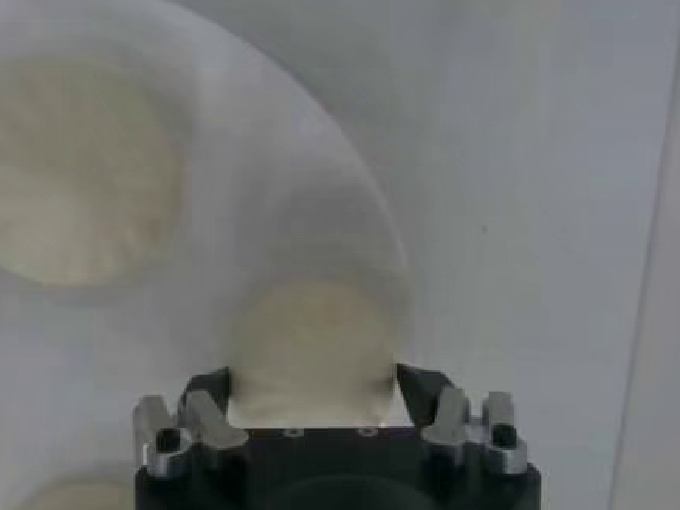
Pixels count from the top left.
Which would the camera see as farther away: the spot at (600, 261) or the plate at pixel (247, 203)?
the spot at (600, 261)
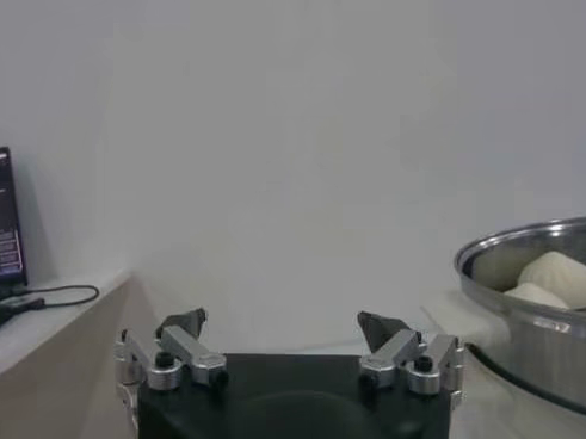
Which would the camera see as farther away: the steamer at pixel (565, 310) or the spot at (210, 273)?
the spot at (210, 273)
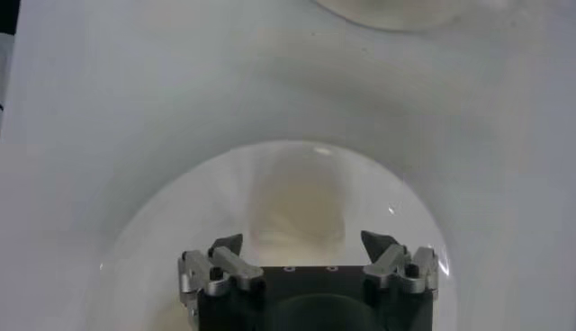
Which would the camera see as farther away: the spot at (281, 255) or the spot at (462, 285)?
the spot at (462, 285)
